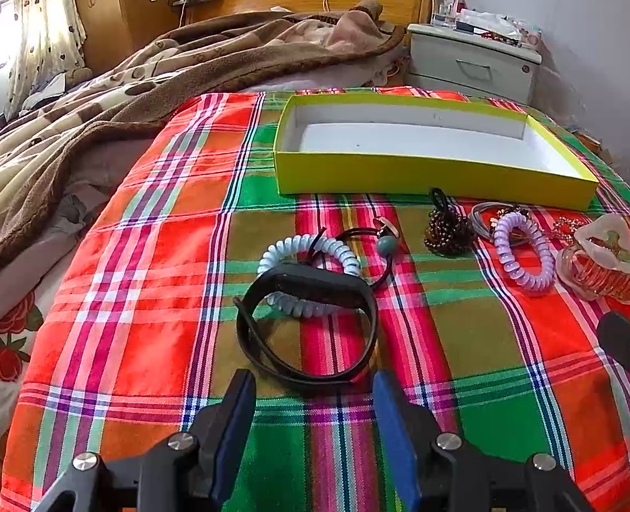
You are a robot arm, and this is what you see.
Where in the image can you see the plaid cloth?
(145, 298)
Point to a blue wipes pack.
I can't tell, because I don't see any blue wipes pack.
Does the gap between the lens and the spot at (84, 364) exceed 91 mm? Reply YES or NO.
YES
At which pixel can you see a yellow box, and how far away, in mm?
(426, 179), 227 mm
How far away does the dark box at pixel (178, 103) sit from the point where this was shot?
I can't see the dark box here.
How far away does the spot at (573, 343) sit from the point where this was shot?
137 mm or so.
